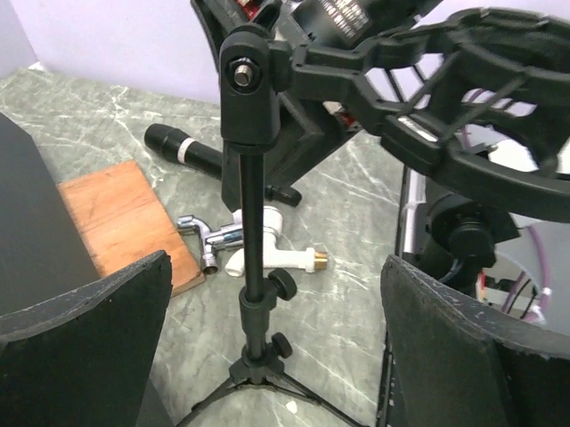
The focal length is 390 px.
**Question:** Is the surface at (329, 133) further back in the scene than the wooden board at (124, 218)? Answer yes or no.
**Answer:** no

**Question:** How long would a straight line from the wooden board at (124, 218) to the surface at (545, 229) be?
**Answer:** roughly 52.3 cm

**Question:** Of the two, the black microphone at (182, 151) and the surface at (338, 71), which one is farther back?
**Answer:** the black microphone at (182, 151)

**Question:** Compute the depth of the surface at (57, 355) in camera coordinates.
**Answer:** roughly 7.8 cm

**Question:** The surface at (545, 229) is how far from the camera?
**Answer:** roughly 48.1 cm

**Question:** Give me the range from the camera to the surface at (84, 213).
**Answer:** roughly 45.7 cm

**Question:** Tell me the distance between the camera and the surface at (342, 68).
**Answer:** roughly 12.3 cm

